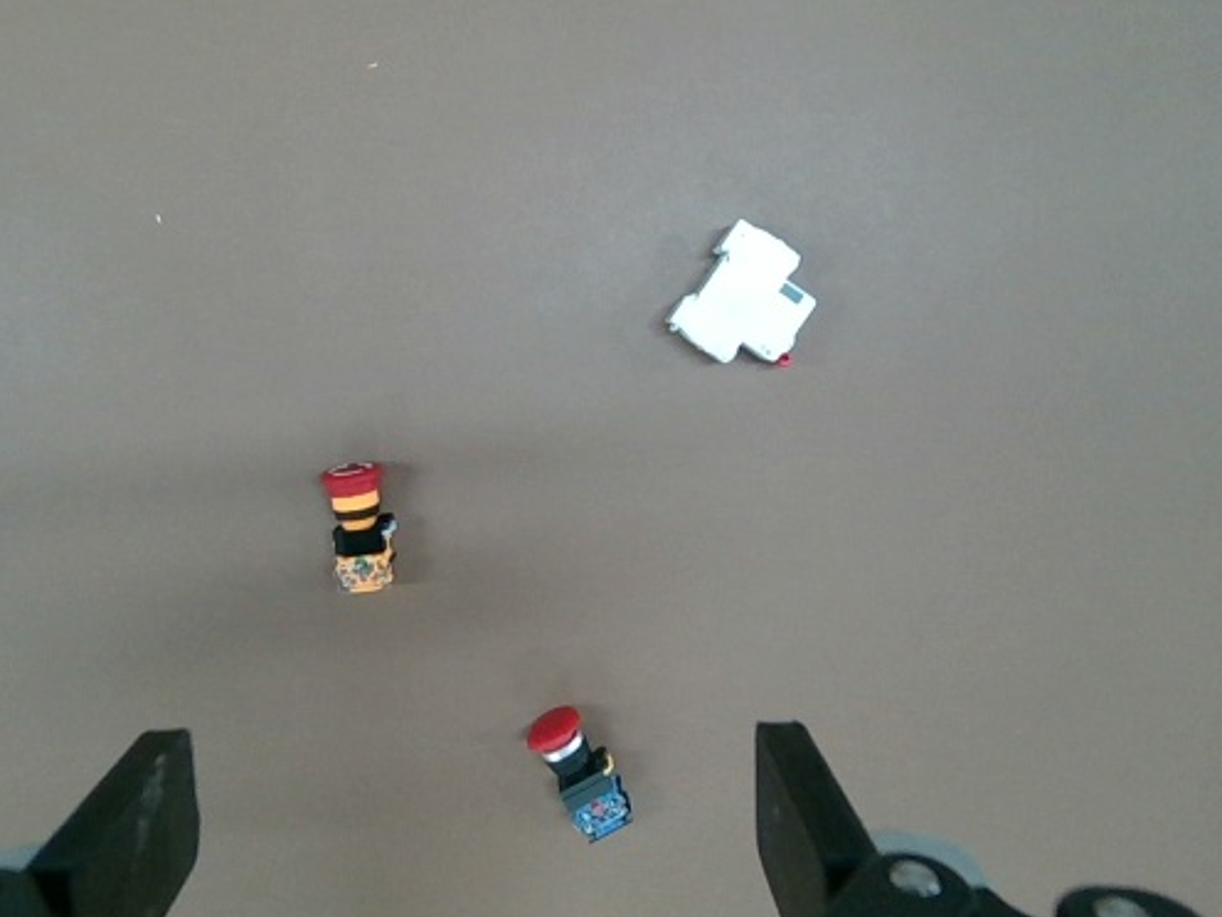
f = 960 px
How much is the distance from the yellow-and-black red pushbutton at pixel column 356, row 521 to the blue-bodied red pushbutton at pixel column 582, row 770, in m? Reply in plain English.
Straight-line distance, the yellow-and-black red pushbutton at pixel column 356, row 521 to the blue-bodied red pushbutton at pixel column 582, row 770: 0.213 m.

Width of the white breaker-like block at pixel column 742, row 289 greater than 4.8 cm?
Yes

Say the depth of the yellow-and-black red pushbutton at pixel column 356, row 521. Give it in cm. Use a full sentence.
From where the picture was taken, the yellow-and-black red pushbutton at pixel column 356, row 521 is about 58.8 cm away.

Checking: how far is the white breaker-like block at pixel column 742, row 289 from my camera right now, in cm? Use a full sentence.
The distance between the lens and the white breaker-like block at pixel column 742, row 289 is 56.3 cm.

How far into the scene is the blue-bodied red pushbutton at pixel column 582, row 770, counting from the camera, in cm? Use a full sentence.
From the lens, the blue-bodied red pushbutton at pixel column 582, row 770 is about 60.3 cm away.

